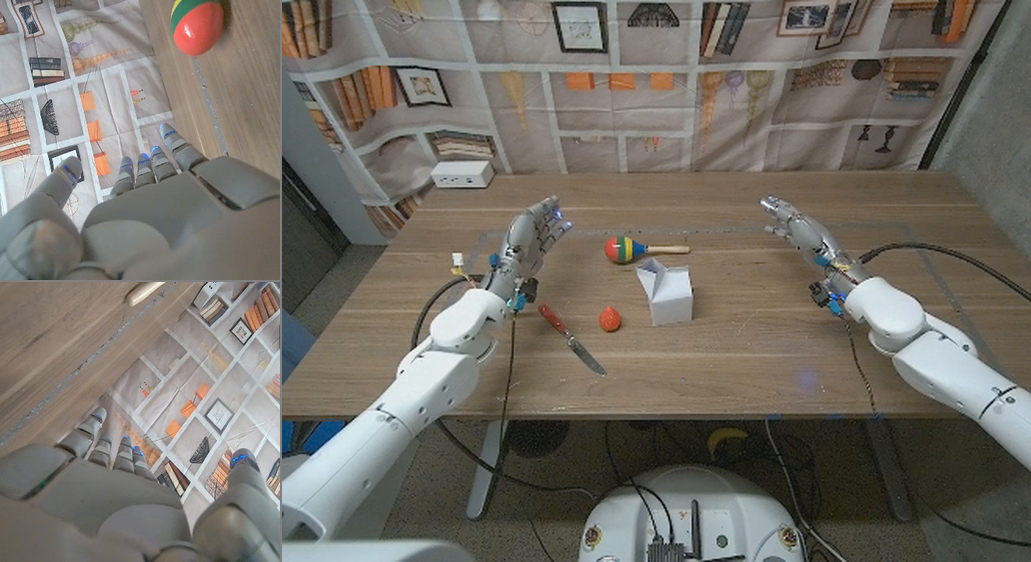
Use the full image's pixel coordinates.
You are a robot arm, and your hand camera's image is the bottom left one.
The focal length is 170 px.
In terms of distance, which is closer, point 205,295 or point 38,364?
point 38,364

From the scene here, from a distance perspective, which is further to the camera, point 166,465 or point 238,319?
point 238,319

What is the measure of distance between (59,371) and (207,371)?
58.8 cm

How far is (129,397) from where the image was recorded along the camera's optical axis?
0.59m

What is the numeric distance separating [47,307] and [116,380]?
424 mm

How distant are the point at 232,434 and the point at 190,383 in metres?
0.24

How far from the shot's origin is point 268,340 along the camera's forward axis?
80.1 cm

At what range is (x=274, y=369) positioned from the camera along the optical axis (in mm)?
774

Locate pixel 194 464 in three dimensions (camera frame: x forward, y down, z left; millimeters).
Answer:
(601, 139, -195)

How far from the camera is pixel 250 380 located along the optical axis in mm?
729

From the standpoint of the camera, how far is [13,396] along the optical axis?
222mm

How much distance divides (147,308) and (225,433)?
491 mm

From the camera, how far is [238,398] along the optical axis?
696 mm

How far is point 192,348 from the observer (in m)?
0.69

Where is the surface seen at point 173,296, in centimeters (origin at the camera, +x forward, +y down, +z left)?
(47.6, -31.2, -9.3)

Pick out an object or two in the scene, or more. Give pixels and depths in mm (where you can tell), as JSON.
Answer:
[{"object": "bookshelf backdrop", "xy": [231, 383], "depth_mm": 702}, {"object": "pale wooden handle", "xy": [147, 291]}]

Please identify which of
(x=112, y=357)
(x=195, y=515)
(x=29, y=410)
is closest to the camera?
(x=29, y=410)

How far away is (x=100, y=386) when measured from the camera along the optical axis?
50.0 centimetres
